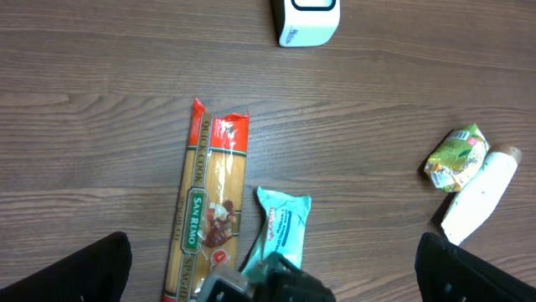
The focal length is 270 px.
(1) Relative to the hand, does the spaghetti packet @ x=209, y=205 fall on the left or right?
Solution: To line up with the spaghetti packet @ x=209, y=205, the gripper must shift left.
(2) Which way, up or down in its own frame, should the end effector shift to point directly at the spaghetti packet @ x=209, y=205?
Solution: To aim directly at the spaghetti packet @ x=209, y=205, the end effector must shift, in its own frame, down.
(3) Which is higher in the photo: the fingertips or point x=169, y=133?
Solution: Point x=169, y=133 is higher in the photo.
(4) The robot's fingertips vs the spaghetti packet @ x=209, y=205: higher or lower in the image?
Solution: In the image, the robot's fingertips appear lower than the spaghetti packet @ x=209, y=205.
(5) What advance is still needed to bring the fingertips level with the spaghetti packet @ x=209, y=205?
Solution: Ignoring sideways offset, the spaghetti packet @ x=209, y=205 is ahead of the fingertips along the gripper's pointing direction by 20.5 cm.
